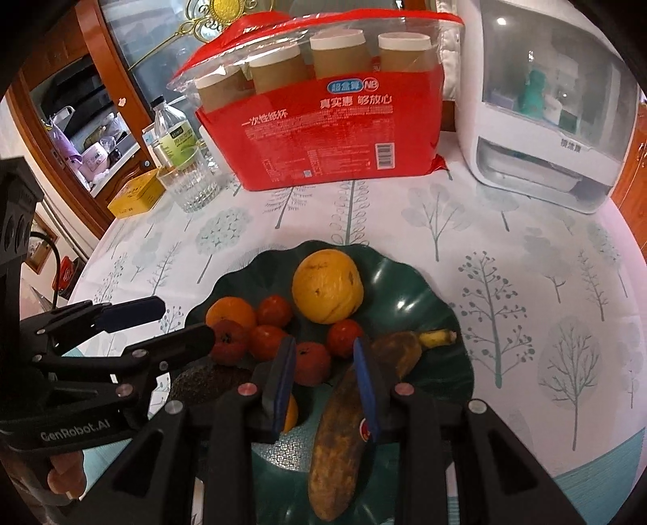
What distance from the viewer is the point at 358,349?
0.355 feet

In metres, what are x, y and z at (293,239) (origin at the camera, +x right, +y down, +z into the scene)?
(-0.034, -0.043, 0.270)

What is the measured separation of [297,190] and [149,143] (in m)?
0.467

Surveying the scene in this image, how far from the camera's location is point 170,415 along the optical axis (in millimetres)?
59

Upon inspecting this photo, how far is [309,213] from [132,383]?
25.7cm

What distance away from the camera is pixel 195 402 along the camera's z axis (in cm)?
13.0

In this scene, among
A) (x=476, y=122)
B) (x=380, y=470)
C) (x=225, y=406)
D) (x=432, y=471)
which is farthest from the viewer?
(x=476, y=122)

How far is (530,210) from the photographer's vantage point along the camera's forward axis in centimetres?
22.4

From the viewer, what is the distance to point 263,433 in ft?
0.214

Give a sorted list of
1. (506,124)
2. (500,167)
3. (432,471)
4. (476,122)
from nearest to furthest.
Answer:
(432,471) → (506,124) → (476,122) → (500,167)

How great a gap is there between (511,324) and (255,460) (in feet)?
0.789

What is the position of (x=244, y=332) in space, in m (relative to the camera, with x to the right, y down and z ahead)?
(-0.056, 0.038, 0.163)

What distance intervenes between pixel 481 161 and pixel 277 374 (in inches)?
12.55

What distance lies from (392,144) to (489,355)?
0.241 metres

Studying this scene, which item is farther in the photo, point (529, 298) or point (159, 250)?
point (159, 250)

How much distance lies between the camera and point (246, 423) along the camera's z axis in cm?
6.5

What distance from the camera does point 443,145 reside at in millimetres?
323

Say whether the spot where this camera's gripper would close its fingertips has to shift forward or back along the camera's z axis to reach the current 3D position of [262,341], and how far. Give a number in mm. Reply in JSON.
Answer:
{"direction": "forward", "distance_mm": 42}

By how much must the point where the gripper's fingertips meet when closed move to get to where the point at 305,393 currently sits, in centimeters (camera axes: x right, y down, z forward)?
(-1.6, 5.0, 4.2)

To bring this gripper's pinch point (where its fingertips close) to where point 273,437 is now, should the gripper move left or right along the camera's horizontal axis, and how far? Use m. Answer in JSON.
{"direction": "left", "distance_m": 0.017}

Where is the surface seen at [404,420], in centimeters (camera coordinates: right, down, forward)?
(2.6, 4.6, 6.7)

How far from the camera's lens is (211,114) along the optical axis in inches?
8.27

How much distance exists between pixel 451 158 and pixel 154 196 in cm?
57.6

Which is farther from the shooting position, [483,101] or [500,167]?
[500,167]

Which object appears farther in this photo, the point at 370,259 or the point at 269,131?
the point at 269,131

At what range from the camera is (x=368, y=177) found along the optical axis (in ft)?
0.983

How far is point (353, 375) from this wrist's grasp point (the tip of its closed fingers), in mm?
33
